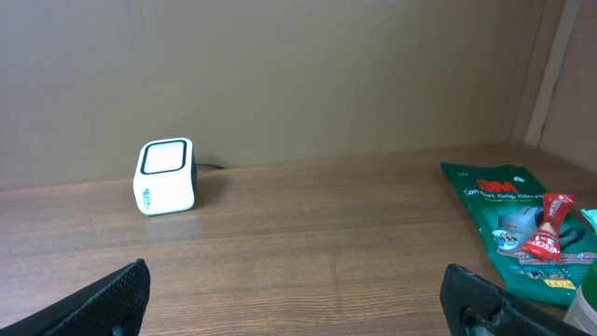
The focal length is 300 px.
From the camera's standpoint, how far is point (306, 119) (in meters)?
0.610

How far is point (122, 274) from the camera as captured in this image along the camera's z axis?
0.266 feet

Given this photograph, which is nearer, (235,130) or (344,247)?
(344,247)

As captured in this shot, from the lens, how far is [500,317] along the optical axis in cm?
6.8

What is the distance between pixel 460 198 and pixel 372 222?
15.7cm

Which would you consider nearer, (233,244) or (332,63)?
(233,244)

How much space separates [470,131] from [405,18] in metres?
0.284

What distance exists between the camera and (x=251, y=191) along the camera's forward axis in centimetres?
54.5

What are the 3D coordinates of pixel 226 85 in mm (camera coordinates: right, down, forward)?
(-130, -153, 568)

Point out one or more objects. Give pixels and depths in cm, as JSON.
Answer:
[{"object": "scanner", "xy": [166, 175], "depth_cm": 48.2}, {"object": "packet", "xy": [511, 221], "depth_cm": 39.8}]

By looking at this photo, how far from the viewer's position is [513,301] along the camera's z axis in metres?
0.068

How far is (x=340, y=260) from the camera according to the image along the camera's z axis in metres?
0.371

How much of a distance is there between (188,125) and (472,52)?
569 mm

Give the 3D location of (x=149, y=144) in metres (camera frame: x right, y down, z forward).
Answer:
(-0.263, -0.041, 0.544)

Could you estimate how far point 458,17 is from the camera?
0.550m

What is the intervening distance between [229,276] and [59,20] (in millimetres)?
510

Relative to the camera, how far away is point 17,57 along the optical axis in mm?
519

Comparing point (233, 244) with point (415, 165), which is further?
point (415, 165)
